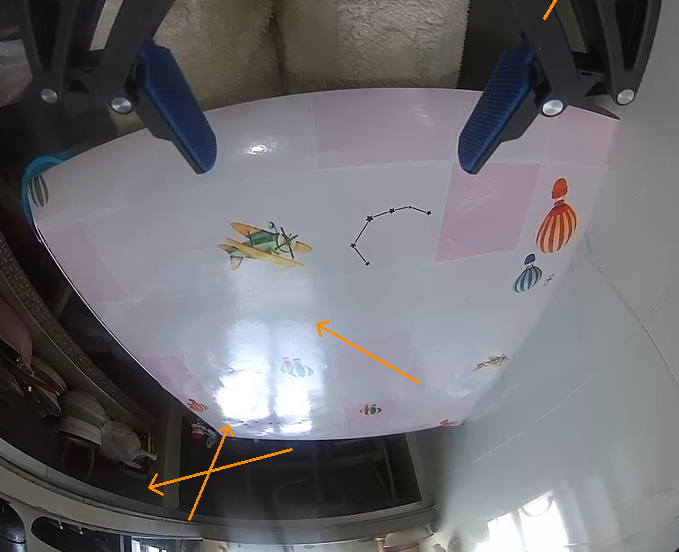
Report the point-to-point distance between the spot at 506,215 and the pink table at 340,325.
Just about 196 mm.

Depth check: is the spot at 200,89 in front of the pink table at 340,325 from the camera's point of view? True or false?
True

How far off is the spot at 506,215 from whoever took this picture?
The spot at 506,215 sits about 237 mm away.

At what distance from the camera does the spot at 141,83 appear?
53 mm from the camera.

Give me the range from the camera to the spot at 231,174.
180 mm or so.

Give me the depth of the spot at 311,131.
Its depth is about 169 mm.

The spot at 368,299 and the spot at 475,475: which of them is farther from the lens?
The spot at 475,475, by depth.

